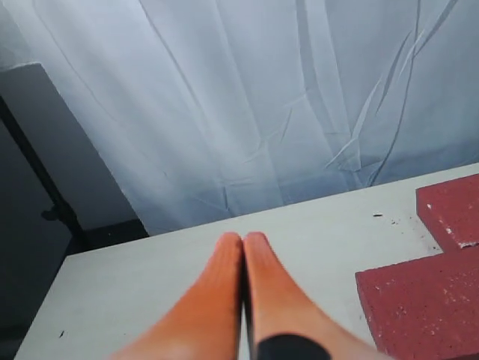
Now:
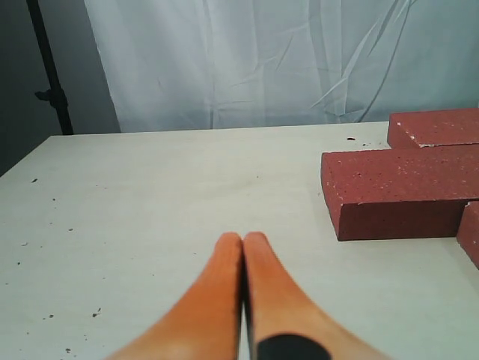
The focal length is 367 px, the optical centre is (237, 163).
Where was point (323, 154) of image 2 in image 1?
[357, 274]
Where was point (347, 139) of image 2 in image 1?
[373, 216]
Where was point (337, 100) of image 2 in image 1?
[350, 158]
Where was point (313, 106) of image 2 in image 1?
[326, 169]
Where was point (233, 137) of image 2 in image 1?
[251, 228]
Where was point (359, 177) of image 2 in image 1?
[404, 315]
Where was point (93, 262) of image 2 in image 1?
out of view
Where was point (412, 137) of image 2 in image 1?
[449, 230]
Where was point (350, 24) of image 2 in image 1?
[352, 87]
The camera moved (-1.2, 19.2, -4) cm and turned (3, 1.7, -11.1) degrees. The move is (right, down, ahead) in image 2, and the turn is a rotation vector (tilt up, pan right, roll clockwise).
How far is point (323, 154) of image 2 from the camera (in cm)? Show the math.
In image 1: (357, 274)
Lens distortion: small
Corrected for the turn = (357, 274) rotated by (-3, -1.7, 11.1) degrees = (322, 315)
Shift in y = 315 - 154 = 161 px
Pixels from centre = 315 - 163 = 152 px
Depth = (focal length · move down - pixels from centre · move ahead) / shift = (367 · 19.2 - 152 · (-4)) / 161 = (7046.4 - (-608)) / 161 = 7654.4 / 161 = 47.5 cm
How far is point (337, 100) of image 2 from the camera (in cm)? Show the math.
In image 1: (350, 158)
Lens distortion: small
Corrected for the turn = (350, 158) rotated by (-3, -1.7, 11.1) degrees = (335, 198)
Shift in y = 198 - 100 = 98 px
Pixels from centre = 198 - 163 = 35 px
Depth = (focal length · move down - pixels from centre · move ahead) / shift = (367 · 19.2 - 35 · (-4)) / 98 = (7046.4 - (-140)) / 98 = 7186.4 / 98 = 73.3 cm
